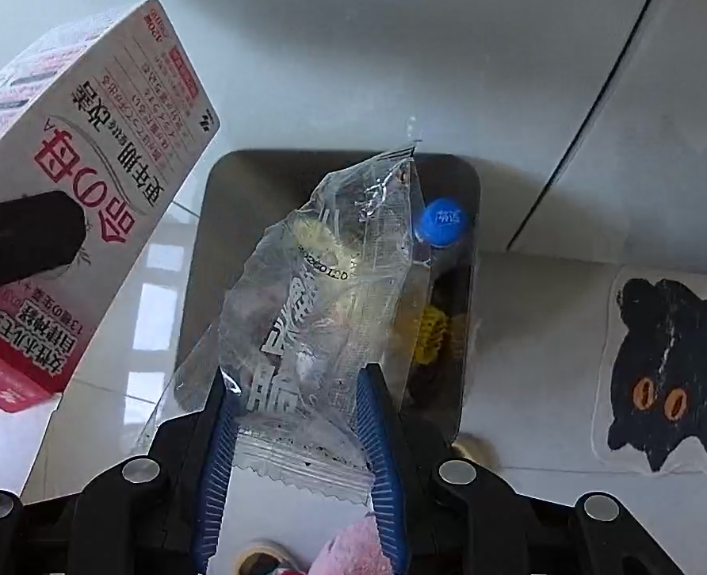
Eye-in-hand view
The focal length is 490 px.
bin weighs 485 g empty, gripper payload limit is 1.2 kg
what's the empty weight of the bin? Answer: The bin weighs 485 g empty.
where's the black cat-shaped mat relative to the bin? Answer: It's on the floor to the right of the bin.
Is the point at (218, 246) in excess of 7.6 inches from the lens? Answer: yes
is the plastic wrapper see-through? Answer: yes, it's clear
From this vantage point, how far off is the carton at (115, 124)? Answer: about 4.6 inches
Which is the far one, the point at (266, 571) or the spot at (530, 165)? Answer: the point at (266, 571)
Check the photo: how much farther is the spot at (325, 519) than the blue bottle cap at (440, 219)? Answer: about 12.6 inches
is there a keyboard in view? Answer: No, there's no keyboard in view.
